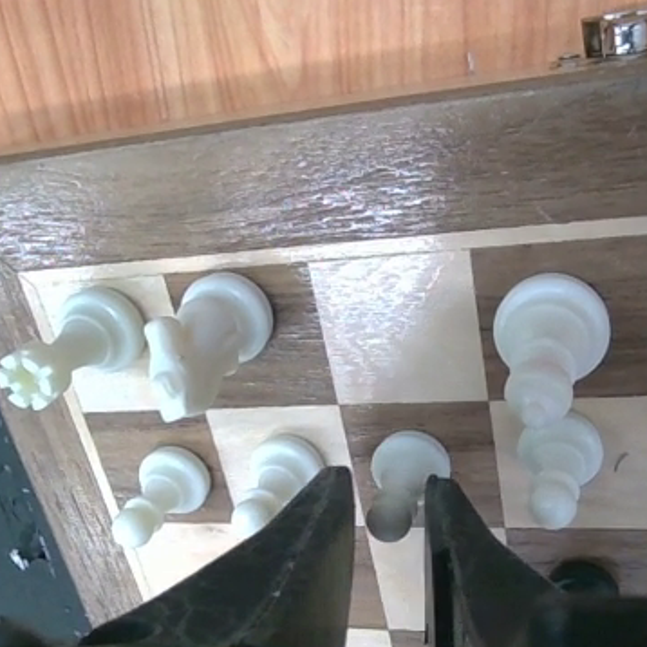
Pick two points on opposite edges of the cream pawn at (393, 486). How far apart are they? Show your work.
Actual size ≈ 2.1 cm
Opposite edges: (367, 523), (431, 436)
Size in the image = √((431 - 367)² + (523 - 436)²) = 108 px
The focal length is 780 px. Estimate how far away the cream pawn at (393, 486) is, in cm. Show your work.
Depth = focal length · actual size / size in the image = 780 · 2.1 / 108 = 15.2 cm
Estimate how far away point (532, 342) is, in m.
0.129
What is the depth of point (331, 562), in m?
0.126
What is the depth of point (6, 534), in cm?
23.9
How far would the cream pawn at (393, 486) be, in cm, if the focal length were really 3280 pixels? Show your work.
Depth = focal length · actual size / size in the image = 3280 · 2.1 / 108 = 63.8 cm
